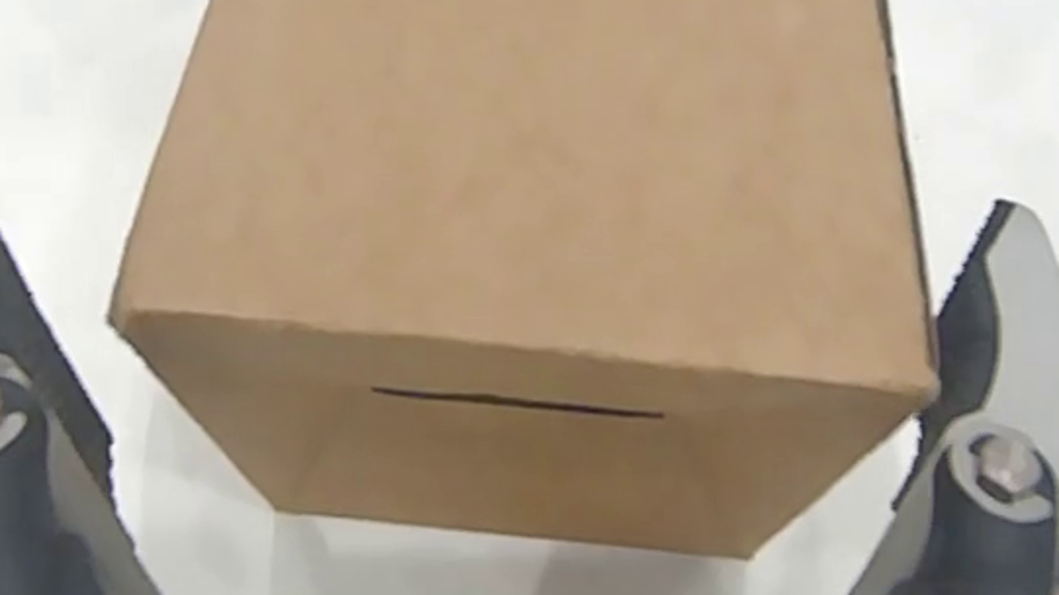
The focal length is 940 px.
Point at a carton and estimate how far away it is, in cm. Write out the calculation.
Position in the image: (531, 132)
Endpoints: (181, 87), (923, 249)
Apparent size = √((923 − 181)² + (249 − 87)²) = 759 px
Real size ≈ 8.1 cm
Depth = focal length × real size / apparent size = 940 × 8.1 / 759 = 10.0 cm
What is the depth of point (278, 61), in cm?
10.6
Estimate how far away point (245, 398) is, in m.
0.11
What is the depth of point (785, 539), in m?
0.15
